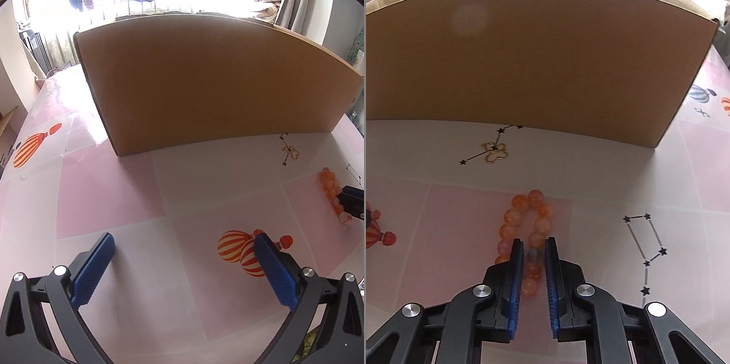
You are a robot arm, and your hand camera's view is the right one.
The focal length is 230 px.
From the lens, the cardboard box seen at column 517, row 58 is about 4.7 inches away.
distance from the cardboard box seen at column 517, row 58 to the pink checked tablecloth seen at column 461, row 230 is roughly 4.2 inches
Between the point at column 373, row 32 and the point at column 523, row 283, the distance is 7.4 inches.
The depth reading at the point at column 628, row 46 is 3.9 inches.
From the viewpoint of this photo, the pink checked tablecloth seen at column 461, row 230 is 5.1 inches away.
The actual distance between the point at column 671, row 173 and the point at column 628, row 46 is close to 3.9 inches.
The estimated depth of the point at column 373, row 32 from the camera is 3.7 inches.
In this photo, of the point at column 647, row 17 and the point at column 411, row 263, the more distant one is the point at column 411, row 263.
